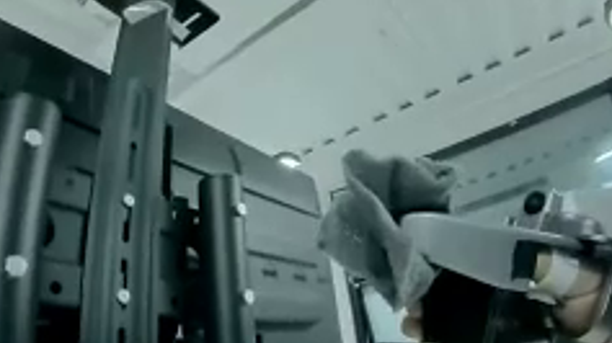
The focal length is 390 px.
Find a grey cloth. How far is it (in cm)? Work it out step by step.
Position in the image: (360, 233)
Edges: (371, 281), (398, 158)
Size in the image = sqrt((398 - 371)**2 + (281 - 158)**2) = 126 px
True size ~ 6.3 cm
Distance from the camera = focal length * true size / size in the image = 390 * 6.3 / 126 = 19.5 cm
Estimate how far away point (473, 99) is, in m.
2.787
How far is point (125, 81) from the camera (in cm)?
40.9
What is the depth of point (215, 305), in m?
0.363
